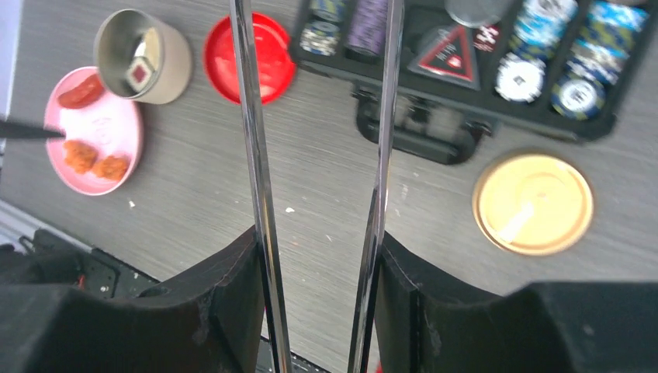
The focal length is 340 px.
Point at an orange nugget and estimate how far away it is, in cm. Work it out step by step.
Location: (81, 153)
Edges: (72, 167), (84, 143)
Apparent span = sqrt((84 - 72)**2 + (167 - 143)**2) = 27 px
Actual span ~ 4.5 cm
Depth = focal length * actual span / apparent span = 340 * 4.5 / 27 = 56.7 cm
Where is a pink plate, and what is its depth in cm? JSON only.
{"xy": [103, 124], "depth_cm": 53.9}
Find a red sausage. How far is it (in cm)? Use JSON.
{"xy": [76, 99], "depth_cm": 52.4}
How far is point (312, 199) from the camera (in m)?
0.445
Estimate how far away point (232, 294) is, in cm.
8.2
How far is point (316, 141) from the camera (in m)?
0.437
